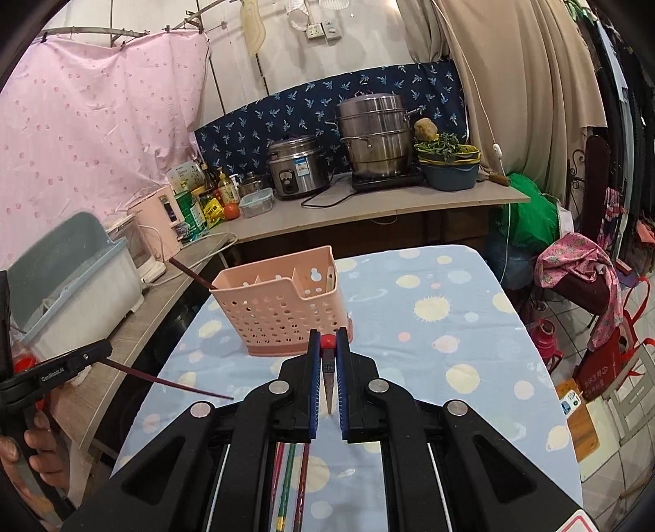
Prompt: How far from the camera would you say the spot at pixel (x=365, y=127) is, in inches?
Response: 31.0 inches

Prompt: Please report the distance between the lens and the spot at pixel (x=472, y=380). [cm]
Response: 27.1 centimetres

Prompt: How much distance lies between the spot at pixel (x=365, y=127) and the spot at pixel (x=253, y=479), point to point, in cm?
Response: 95.0 centimetres

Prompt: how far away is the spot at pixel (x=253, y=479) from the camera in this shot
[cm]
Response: 4.1 centimetres

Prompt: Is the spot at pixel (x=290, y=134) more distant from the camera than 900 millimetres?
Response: yep

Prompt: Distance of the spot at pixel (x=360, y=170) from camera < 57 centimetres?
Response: nope

